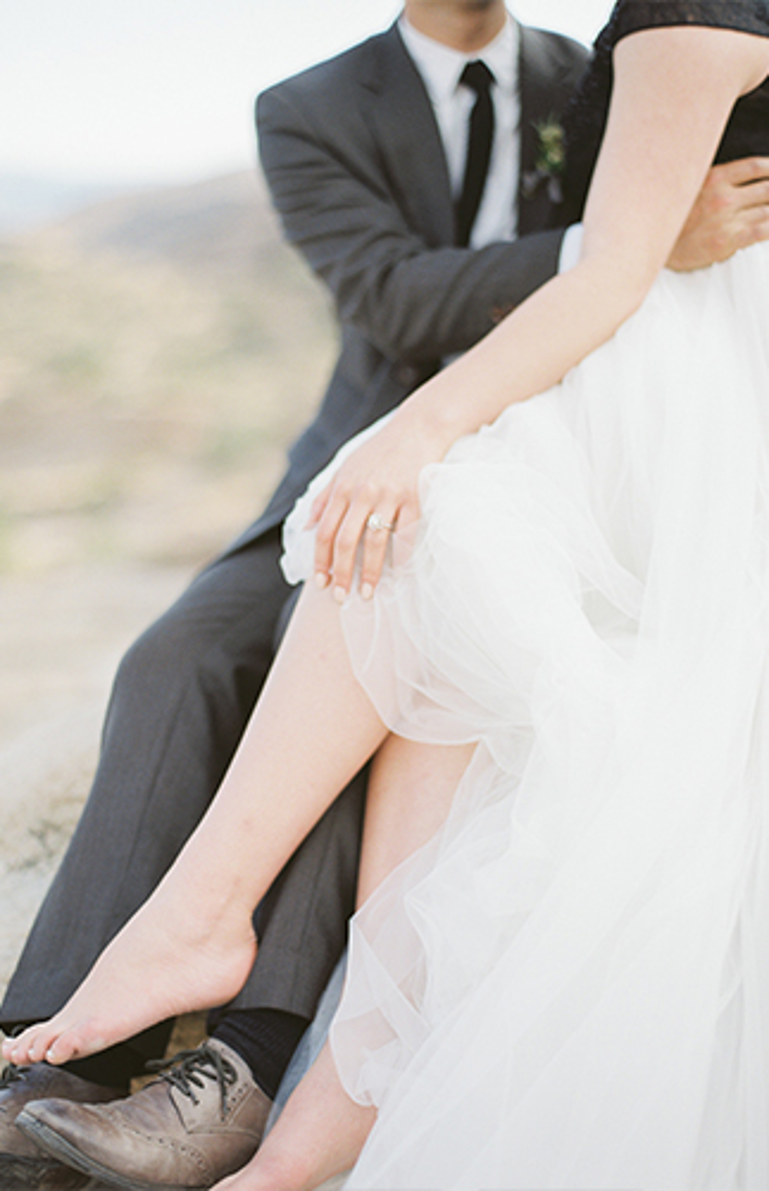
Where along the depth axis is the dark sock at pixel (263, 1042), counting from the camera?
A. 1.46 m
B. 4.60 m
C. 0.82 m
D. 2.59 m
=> A
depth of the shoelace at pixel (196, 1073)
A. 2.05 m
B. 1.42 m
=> B
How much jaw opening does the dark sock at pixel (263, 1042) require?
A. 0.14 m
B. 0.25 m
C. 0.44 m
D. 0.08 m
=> D
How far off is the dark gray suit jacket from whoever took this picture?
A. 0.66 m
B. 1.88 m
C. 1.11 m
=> B
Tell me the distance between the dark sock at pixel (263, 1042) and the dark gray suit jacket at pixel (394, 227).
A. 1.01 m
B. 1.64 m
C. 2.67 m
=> A
